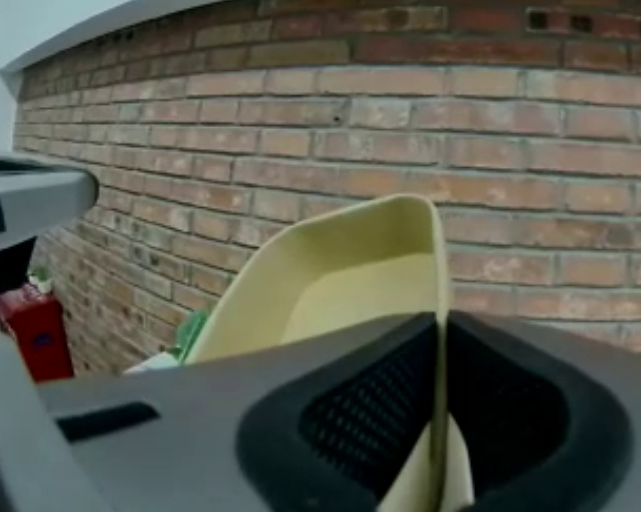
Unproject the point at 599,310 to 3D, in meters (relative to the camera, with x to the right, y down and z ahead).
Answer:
(0.406, 0.116, 0.376)

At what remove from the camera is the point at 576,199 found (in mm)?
358

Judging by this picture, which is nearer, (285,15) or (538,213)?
(538,213)

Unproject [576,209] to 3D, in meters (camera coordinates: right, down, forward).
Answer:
(0.364, -0.047, 0.361)

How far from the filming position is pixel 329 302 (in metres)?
0.192

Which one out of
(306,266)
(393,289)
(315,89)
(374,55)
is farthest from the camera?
(315,89)

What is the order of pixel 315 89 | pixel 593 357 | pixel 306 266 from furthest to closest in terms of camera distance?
pixel 315 89 > pixel 306 266 > pixel 593 357

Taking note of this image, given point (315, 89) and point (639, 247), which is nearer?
point (639, 247)

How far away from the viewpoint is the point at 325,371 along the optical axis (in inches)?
3.20

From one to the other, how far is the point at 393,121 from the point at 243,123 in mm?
309

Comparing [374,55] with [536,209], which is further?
[374,55]

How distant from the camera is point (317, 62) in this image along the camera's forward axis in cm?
51.3

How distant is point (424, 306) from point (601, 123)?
1.418 ft

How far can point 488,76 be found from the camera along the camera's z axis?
1.241 ft

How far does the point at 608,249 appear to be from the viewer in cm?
35.1

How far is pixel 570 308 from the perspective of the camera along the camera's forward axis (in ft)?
1.306

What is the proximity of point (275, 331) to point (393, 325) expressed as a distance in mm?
102

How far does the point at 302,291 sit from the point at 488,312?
1.215 feet

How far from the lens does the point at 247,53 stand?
0.585 m

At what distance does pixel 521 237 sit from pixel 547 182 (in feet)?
0.304

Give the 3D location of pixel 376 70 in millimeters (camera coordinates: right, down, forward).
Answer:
(76, -301, 463)

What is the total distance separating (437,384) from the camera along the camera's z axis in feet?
0.370

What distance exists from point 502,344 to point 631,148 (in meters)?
0.475
